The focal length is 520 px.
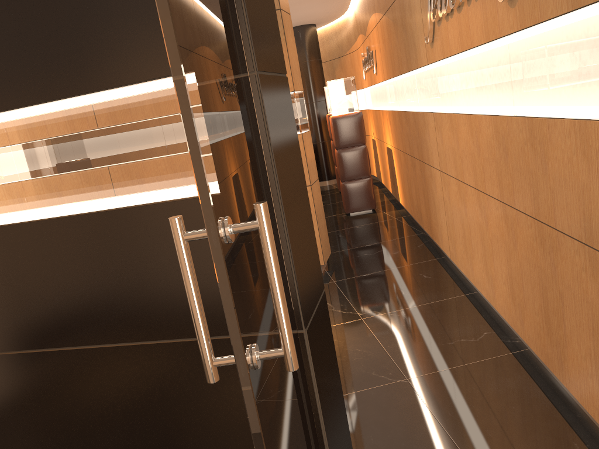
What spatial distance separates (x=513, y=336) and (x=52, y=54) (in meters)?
3.08

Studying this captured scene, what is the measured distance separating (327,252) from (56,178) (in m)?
3.83

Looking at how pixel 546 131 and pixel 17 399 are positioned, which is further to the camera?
pixel 546 131

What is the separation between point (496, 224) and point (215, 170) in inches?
109

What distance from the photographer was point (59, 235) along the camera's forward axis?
6.27ft

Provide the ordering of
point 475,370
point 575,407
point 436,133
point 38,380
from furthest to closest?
point 436,133 → point 475,370 → point 575,407 → point 38,380

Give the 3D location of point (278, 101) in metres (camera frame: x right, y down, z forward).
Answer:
(-0.07, -0.43, 1.81)

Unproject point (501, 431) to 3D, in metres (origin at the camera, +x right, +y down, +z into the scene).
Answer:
(0.98, 1.01, 2.52)

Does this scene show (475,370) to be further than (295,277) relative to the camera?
Yes

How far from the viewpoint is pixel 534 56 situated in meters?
2.34

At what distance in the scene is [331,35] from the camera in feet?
36.5

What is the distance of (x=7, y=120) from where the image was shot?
6.05ft

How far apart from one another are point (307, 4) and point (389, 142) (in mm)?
2798

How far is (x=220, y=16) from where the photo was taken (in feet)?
4.03

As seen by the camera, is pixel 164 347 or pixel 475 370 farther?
pixel 475 370

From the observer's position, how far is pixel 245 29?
1.59 m

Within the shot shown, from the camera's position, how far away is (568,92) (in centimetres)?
208

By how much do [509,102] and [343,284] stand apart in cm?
262

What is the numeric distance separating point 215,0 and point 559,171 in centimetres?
173

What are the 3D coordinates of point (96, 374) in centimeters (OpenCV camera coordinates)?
(-80, 59, 204)

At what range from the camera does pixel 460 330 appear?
3.62 m

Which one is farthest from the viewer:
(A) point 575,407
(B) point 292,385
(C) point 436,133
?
(C) point 436,133

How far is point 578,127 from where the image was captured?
2036 mm
